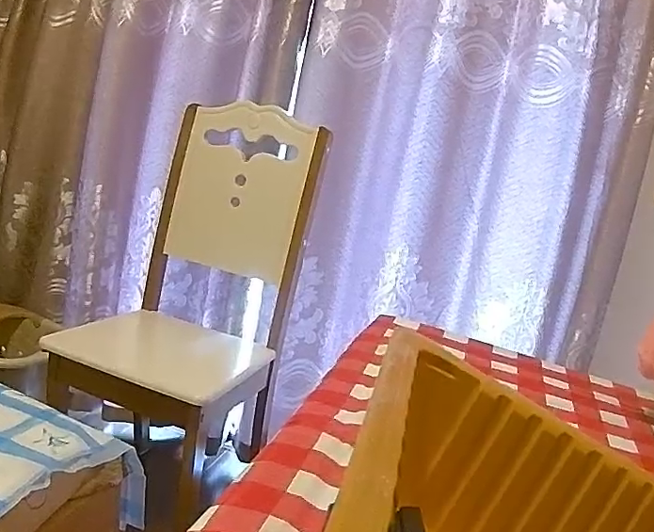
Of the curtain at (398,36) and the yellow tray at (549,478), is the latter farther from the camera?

no

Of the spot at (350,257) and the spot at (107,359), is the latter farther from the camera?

no

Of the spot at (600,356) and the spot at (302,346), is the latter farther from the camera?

yes

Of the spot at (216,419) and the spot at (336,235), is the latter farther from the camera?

yes

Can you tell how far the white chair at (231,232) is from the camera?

From the lens, the white chair at (231,232) is about 160 cm away.

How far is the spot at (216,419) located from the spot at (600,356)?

The distance separating the spot at (216,419) and the spot at (600,356) is roughly 83 cm.

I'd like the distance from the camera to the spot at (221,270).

The z-distance from the camera to the spot at (221,270) is 166 cm.

